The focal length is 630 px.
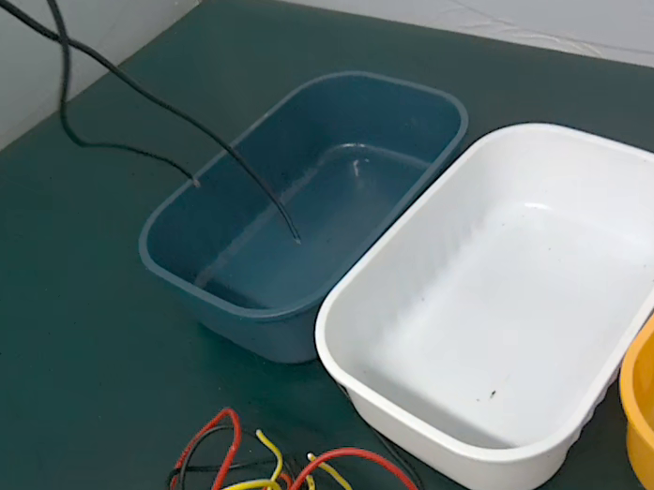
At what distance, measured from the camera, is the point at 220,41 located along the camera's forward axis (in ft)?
2.684

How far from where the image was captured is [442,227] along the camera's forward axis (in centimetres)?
44.4

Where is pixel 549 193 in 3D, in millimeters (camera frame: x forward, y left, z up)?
(468, -169, 34)

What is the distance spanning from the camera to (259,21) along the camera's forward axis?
83.6 cm

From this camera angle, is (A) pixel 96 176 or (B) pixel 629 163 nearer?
(B) pixel 629 163

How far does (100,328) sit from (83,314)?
26mm

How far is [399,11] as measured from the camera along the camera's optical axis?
2.509 feet

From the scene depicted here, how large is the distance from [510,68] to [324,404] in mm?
398

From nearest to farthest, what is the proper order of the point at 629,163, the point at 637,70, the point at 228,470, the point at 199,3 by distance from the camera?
the point at 228,470 → the point at 629,163 → the point at 637,70 → the point at 199,3

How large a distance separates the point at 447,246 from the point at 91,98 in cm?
49.8

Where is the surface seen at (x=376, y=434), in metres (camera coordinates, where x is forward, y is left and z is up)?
(0.379, -0.032, -0.111)

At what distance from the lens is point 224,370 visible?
447 millimetres

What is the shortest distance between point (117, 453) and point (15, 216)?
1.013 ft

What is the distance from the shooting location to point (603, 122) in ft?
1.802

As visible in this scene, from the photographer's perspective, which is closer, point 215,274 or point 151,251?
point 151,251

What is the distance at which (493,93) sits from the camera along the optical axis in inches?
24.29

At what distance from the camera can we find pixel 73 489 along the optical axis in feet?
1.330

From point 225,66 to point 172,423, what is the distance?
0.456 metres

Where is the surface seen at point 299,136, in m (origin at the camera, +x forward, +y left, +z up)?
(0.566, 0.019, 0.084)

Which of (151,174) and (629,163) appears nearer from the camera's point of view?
(629,163)

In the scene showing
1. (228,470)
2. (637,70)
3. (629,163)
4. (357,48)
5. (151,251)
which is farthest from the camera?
(357,48)

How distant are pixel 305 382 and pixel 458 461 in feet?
0.458

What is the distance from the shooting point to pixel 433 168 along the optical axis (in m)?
0.442
